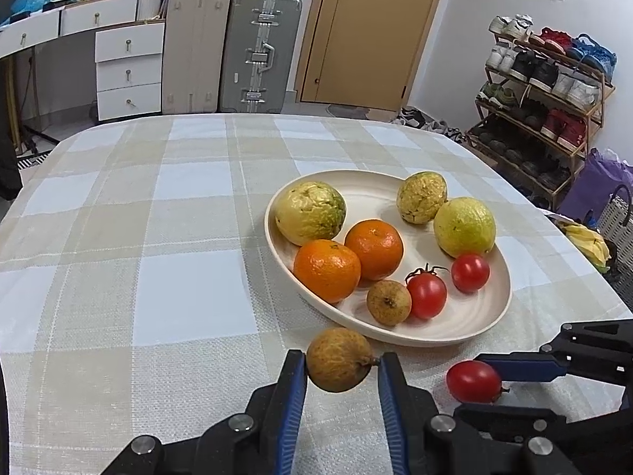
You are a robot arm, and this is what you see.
Prompt: Stitching this image onto the left end of a panorama, would the shoe rack near (x=540, y=102) sit nearer the stitch line than the far edge?
Response: yes

Prompt: Which half of the frame is the worse place to drop a tool that must not touch the part of the shoe rack near (x=540, y=102), left or right?
Response: right

